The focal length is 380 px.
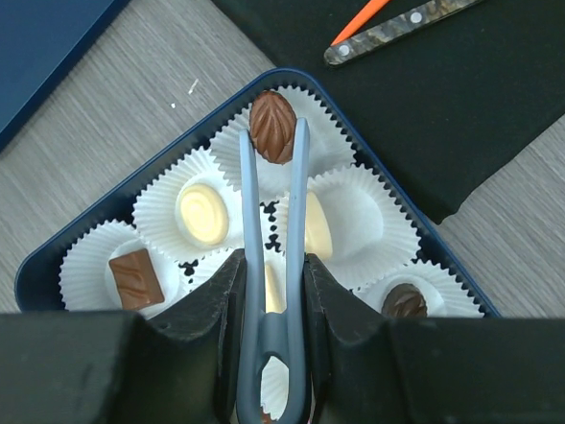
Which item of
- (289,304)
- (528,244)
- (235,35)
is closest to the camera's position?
(289,304)

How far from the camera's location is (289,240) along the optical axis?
13.4cm

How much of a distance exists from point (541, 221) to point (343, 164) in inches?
4.86

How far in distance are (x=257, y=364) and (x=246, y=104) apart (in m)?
0.130

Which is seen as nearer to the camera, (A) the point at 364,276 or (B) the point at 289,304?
(B) the point at 289,304

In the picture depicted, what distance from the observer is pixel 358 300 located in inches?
3.69

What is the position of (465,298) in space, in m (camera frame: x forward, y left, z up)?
(0.188, -0.093, -0.044)

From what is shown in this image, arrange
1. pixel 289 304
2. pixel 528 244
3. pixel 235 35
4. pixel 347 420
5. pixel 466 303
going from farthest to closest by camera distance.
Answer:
pixel 235 35 → pixel 528 244 → pixel 466 303 → pixel 289 304 → pixel 347 420

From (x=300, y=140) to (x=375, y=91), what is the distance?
8.2 centimetres

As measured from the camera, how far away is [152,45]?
0.795 feet

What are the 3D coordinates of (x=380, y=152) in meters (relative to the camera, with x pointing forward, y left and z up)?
(0.214, -0.056, 0.034)

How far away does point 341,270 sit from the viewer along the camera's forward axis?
206 mm

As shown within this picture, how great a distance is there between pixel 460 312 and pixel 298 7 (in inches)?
7.78

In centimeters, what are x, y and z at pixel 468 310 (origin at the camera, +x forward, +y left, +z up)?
(19.1, -9.6, -5.1)

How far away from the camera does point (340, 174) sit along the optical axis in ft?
0.650

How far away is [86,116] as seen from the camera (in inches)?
9.59

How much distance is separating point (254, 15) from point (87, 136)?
131 millimetres

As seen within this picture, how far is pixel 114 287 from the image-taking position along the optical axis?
0.227 metres

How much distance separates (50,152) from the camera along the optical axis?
244 mm

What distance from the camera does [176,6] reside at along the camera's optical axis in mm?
242

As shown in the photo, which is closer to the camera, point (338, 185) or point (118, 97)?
point (338, 185)

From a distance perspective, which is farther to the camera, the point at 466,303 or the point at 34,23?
the point at 34,23

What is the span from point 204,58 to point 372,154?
0.429 ft
